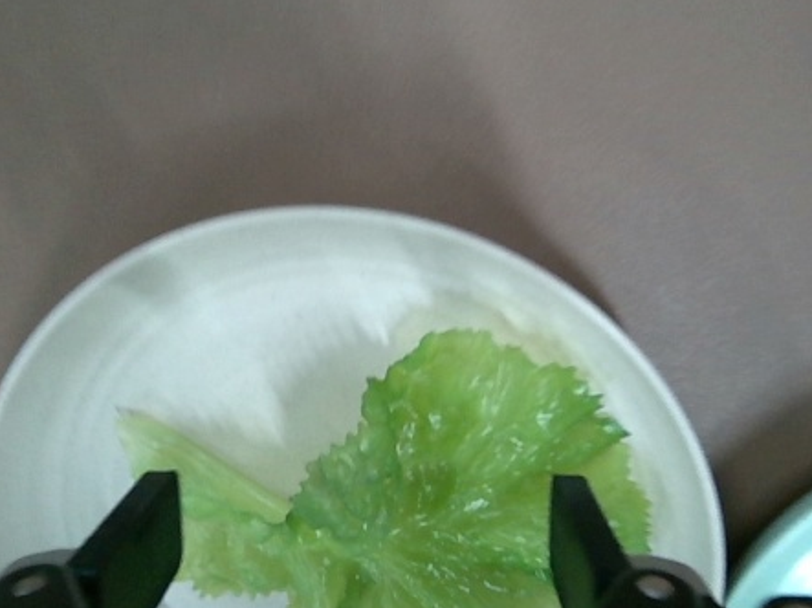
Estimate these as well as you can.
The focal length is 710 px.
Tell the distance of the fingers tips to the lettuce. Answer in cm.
Around 6.4 centimeters.
